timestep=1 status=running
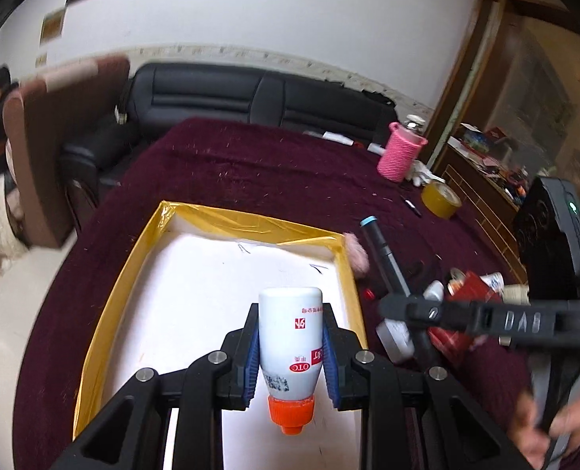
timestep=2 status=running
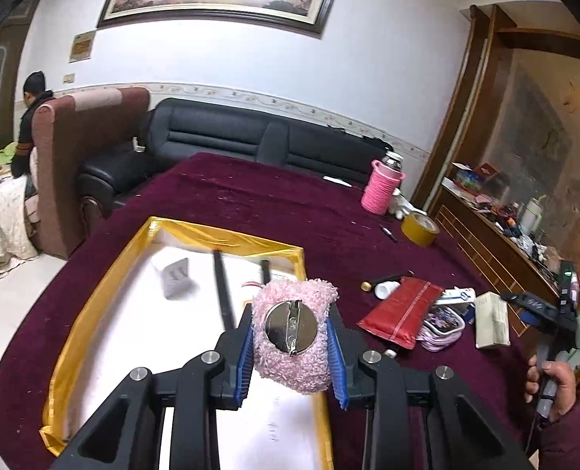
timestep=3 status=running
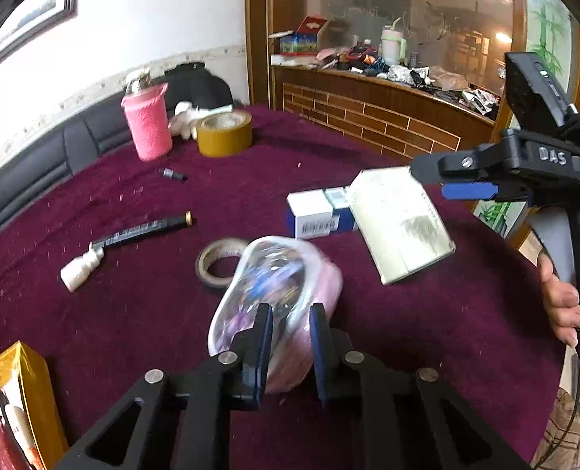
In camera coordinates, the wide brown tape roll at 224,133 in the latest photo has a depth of 38.4 cm.
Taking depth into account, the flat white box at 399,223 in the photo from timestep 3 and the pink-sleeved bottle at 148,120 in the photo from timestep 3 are 45.0 cm apart.
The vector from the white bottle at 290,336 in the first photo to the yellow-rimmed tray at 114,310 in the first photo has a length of 17.3 cm.
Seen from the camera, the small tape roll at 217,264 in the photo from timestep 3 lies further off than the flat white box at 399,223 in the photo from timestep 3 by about 4.3 cm.
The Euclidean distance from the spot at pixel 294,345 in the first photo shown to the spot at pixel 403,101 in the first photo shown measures 203.8 cm.
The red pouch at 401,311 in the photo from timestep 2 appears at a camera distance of 30.3 cm.
